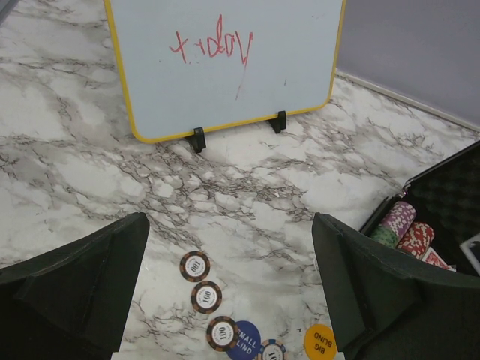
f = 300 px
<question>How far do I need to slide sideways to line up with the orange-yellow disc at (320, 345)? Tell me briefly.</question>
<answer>Approximately 11.3 centimetres right.</answer>
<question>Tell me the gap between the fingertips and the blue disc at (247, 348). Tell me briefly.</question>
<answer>Roughly 28.8 centimetres.</answer>
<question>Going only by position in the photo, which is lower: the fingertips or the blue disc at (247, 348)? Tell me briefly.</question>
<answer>The blue disc at (247, 348) is lower in the photo.</answer>
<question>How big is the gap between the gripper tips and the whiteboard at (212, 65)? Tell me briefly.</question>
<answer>30.9 centimetres away.</answer>
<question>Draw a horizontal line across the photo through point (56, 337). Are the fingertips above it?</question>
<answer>Yes.</answer>
